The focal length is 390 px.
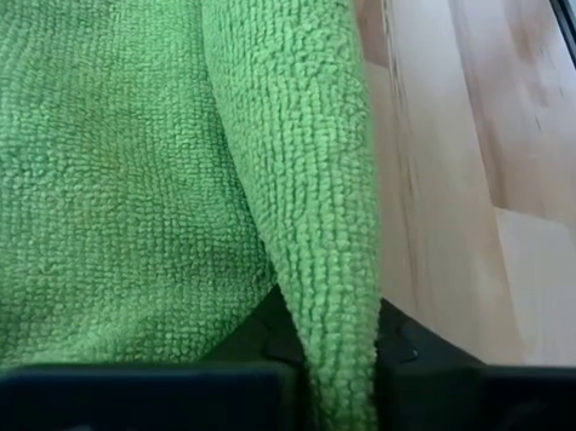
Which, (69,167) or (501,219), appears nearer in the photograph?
(69,167)

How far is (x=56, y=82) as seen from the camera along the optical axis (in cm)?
10.4

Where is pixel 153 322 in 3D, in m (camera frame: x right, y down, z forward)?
(-0.031, 0.025, 0.090)

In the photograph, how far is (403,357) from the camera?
60 mm

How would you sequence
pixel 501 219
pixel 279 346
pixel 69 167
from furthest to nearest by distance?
pixel 501 219, pixel 69 167, pixel 279 346

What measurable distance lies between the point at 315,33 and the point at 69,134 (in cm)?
6.7

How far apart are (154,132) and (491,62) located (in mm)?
137

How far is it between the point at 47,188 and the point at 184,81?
0.161ft

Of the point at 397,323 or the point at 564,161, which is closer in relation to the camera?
the point at 397,323

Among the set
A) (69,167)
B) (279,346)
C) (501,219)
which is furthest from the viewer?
(501,219)

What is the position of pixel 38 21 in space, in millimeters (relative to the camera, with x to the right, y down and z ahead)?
(-70, -54, 109)

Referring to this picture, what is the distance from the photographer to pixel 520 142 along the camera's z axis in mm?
148

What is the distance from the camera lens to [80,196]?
0.313 feet

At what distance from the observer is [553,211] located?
0.140 m

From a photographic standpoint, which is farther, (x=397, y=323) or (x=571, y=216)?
(x=571, y=216)

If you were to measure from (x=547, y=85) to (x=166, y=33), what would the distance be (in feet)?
0.520

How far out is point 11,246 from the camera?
0.087 meters

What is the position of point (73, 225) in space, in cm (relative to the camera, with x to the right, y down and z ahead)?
(-5.1, 0.2, 9.3)

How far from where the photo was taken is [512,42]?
172 mm

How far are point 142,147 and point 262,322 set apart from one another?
6.3cm

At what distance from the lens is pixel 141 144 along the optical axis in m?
0.108

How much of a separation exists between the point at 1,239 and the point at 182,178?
43 mm

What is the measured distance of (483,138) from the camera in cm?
14.1
